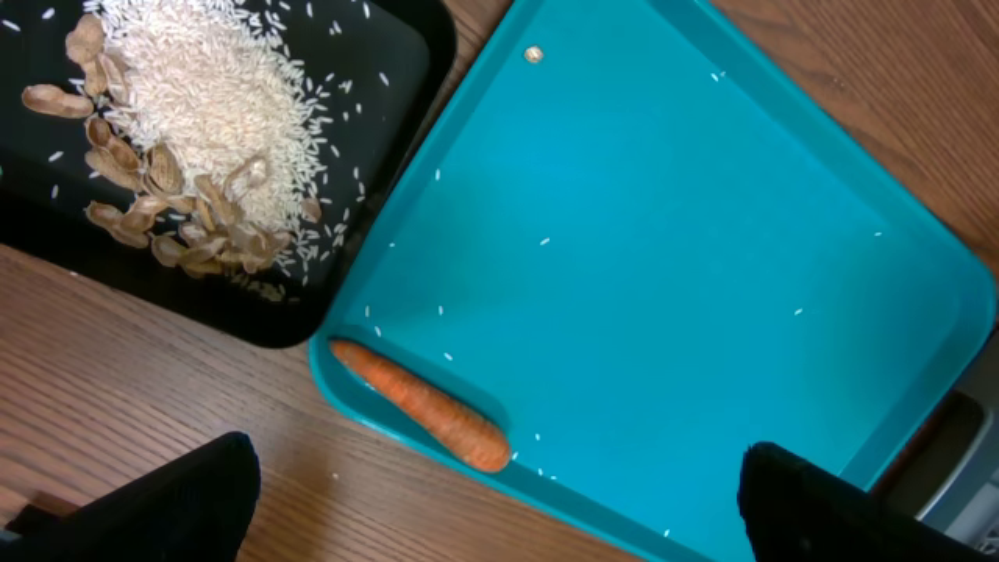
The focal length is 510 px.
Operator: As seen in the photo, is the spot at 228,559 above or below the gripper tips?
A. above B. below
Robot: B
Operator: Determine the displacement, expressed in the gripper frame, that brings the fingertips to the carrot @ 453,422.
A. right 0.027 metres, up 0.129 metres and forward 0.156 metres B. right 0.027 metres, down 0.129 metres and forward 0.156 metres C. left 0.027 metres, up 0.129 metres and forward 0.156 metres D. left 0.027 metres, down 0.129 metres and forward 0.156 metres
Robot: D
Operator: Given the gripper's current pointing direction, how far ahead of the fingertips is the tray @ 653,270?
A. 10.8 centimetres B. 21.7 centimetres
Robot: B
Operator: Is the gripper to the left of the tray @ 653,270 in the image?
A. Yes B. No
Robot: A
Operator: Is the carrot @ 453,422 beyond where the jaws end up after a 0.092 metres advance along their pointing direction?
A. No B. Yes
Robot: B
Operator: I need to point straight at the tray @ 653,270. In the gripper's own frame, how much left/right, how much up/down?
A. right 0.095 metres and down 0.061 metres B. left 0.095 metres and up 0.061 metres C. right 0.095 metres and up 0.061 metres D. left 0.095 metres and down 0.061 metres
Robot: A
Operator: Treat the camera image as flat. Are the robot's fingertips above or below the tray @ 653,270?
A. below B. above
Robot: A
